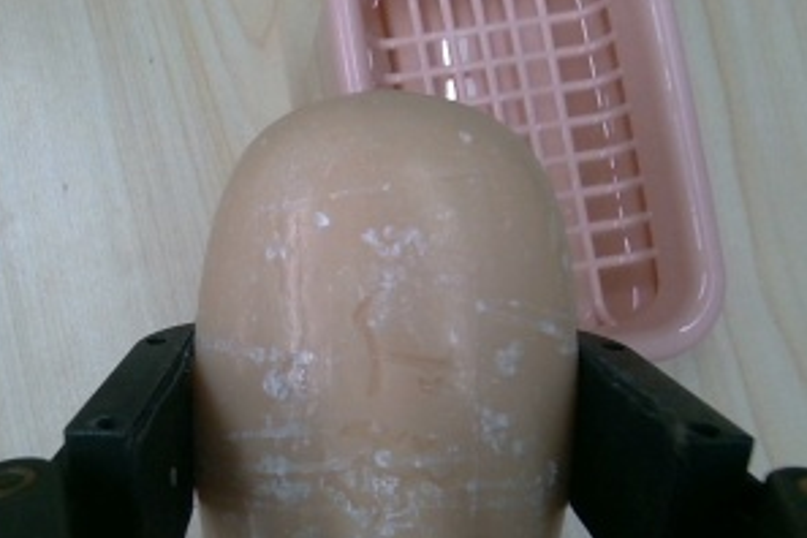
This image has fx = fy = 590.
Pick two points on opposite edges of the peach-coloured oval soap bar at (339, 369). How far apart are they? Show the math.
Actual size ≈ 5.0 cm
Opposite edges: (196, 369), (574, 369)
Apparent size = 574 - 196 = 378 px
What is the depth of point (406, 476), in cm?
6.8
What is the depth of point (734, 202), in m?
0.178
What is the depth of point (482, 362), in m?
0.070
